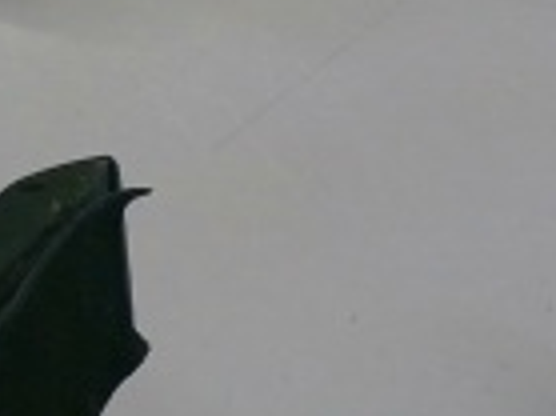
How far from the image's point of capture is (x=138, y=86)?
1.002ft

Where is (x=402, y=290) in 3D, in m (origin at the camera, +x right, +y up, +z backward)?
(0.031, -0.020, -0.210)

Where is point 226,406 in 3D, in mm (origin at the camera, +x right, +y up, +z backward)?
(-10, -42, -189)

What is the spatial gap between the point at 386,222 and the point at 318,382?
56 millimetres

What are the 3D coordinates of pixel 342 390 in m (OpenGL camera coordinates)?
(0.014, -0.039, -0.189)

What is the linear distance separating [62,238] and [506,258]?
0.490 ft

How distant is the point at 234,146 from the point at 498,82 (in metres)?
0.089

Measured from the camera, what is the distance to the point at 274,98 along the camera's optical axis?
288 mm

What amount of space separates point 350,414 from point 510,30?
179 millimetres

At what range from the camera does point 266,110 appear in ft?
0.932

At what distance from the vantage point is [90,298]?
9.3cm

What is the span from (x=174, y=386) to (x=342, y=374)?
3.7 cm

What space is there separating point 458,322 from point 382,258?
0.029 metres

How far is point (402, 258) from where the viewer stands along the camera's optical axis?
0.718ft

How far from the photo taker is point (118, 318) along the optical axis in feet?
0.333

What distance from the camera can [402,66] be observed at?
0.296m

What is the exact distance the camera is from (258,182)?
0.253 meters

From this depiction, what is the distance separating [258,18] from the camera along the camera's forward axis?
33.9 centimetres
